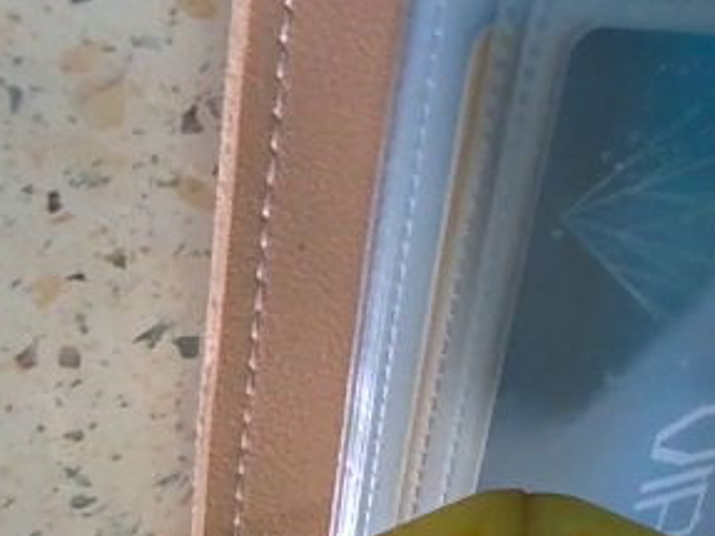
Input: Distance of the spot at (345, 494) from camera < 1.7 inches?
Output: No
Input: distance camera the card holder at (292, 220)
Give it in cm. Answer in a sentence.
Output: From the lens, the card holder at (292, 220) is about 8.4 centimetres away.
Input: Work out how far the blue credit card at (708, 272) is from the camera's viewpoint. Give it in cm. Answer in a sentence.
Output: Relative to the camera, the blue credit card at (708, 272) sits at a depth of 9.9 centimetres.
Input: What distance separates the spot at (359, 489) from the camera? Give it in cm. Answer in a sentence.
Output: Looking through the camera, the spot at (359, 489) is about 9.9 centimetres away.
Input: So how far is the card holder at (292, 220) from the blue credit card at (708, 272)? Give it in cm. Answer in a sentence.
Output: The distance from the card holder at (292, 220) to the blue credit card at (708, 272) is 4.5 centimetres.
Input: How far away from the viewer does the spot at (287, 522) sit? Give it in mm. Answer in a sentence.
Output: The spot at (287, 522) sits 100 millimetres from the camera.
